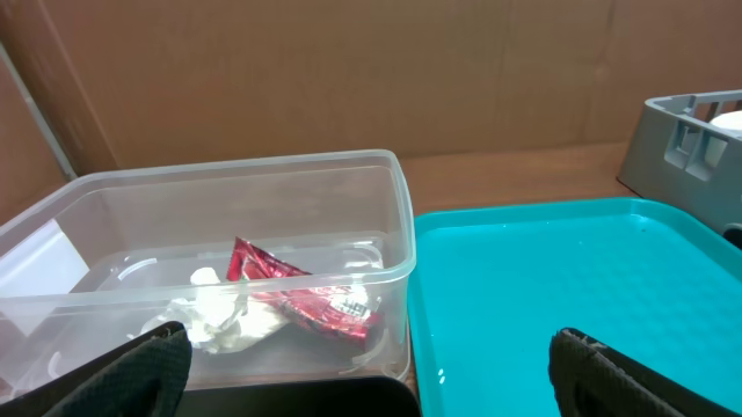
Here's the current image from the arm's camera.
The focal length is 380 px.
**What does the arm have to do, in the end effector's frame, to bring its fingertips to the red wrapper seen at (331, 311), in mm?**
You'd move 27 millimetres left, 94 millimetres down and 120 millimetres forward.

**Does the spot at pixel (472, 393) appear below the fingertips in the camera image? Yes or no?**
Yes.

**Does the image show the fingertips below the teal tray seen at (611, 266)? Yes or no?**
Yes.

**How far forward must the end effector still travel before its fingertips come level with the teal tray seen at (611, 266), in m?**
0.22 metres or so.

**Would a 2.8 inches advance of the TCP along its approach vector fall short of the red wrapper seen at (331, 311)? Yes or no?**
Yes

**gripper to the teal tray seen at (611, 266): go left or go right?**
For the teal tray seen at (611, 266), it's right.

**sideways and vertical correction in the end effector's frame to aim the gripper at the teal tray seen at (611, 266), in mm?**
Aligning the claw with the teal tray seen at (611, 266) in the tool frame takes 224 millimetres right and 131 millimetres down.

